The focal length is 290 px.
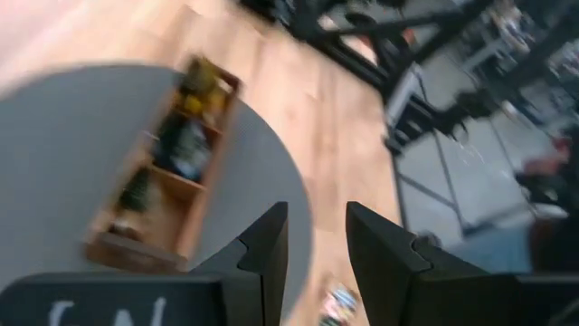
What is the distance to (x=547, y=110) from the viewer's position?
175.55 inches

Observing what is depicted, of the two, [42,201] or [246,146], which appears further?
[246,146]

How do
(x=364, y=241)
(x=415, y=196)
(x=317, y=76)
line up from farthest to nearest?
(x=415, y=196) > (x=317, y=76) > (x=364, y=241)

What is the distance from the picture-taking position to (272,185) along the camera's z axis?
0.409 meters

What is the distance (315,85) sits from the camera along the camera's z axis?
0.597 meters

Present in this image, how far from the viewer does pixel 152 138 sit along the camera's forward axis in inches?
10.54

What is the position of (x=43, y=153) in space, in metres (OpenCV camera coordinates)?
(-0.234, -0.012, 0.273)

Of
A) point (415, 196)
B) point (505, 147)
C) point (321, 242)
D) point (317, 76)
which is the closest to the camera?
point (321, 242)

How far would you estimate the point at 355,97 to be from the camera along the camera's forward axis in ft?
2.189

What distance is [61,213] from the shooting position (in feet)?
0.850

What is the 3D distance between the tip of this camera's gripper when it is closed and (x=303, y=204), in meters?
0.317

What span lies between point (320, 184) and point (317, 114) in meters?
0.151

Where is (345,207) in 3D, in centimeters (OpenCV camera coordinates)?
(8.6, 6.8, 47.1)

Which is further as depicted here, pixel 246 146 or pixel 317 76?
pixel 317 76

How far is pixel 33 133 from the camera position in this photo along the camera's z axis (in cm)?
27.6

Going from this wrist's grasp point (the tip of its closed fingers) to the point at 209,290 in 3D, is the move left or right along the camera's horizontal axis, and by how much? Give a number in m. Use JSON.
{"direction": "left", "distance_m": 0.020}

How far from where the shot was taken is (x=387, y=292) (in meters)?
0.071

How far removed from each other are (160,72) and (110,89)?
72mm

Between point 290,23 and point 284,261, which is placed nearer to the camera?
point 284,261

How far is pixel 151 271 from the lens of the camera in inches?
10.02

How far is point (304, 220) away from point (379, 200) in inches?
7.31

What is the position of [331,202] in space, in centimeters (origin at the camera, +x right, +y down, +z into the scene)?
(6.2, 5.7, 46.0)

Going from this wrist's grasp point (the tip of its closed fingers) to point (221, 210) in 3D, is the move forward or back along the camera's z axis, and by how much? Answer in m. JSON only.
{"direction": "forward", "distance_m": 0.237}

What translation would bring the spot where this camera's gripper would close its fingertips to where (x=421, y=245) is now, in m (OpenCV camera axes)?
(0.021, 0.000, -0.040)

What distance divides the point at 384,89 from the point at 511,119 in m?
5.284

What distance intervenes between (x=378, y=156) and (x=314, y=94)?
18.2 centimetres

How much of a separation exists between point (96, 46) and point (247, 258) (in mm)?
413
